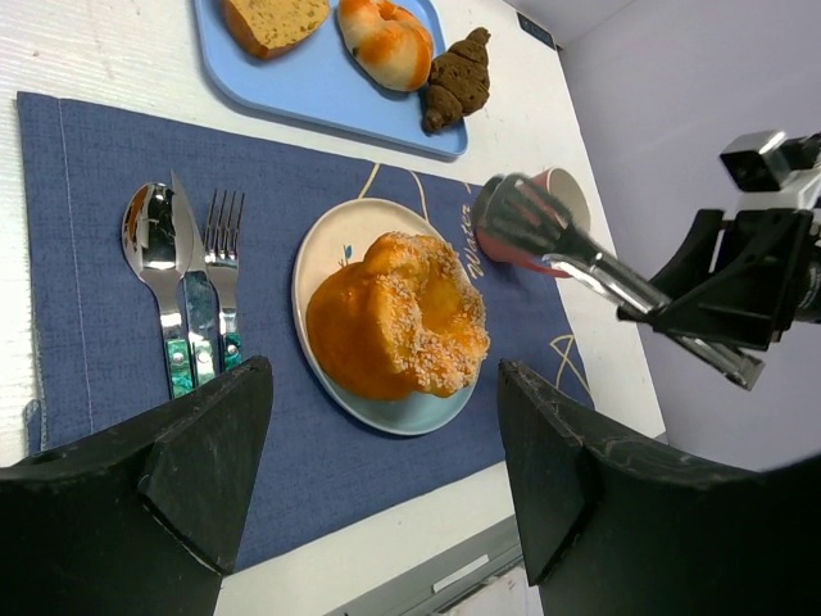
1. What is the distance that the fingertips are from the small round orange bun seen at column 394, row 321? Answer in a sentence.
It measures 7 inches.
